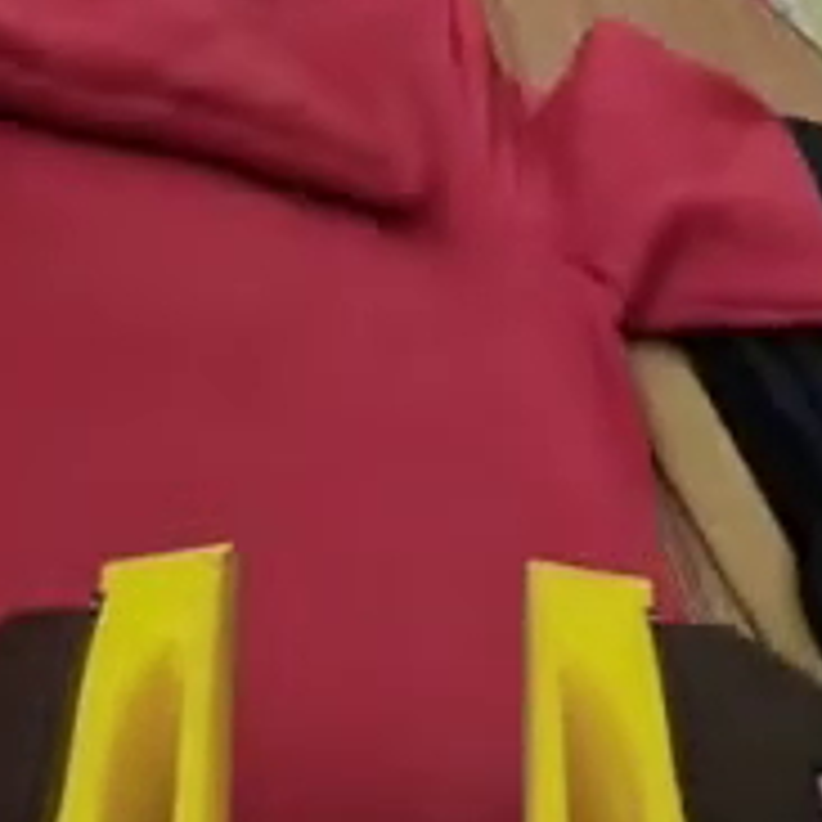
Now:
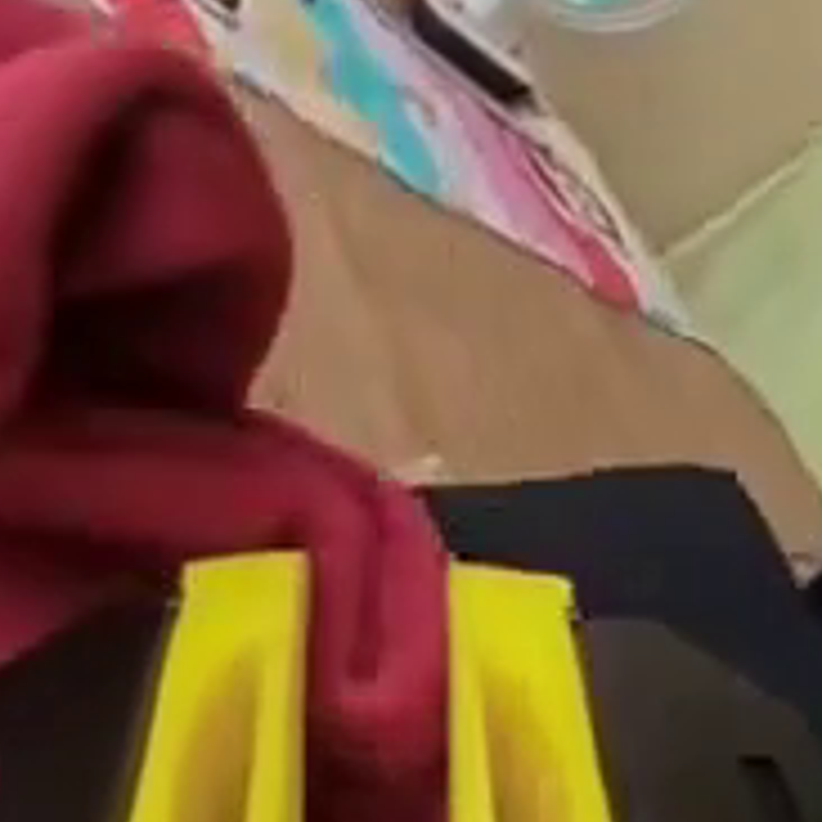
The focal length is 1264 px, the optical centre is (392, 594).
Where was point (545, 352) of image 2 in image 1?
[694, 3]
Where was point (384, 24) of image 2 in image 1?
out of view
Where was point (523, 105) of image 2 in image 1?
out of view
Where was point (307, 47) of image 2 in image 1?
out of view
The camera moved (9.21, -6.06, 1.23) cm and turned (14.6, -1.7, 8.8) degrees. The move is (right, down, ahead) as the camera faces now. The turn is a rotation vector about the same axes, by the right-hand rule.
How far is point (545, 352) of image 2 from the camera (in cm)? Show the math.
Match in image 1: (694, 3)
Lens distortion: too large to triangulate
Depth by eye ≈ 108.3 cm
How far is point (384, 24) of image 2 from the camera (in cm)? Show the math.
Match in image 1: out of view, so can't triangulate
Depth by eye ≈ 145.0 cm
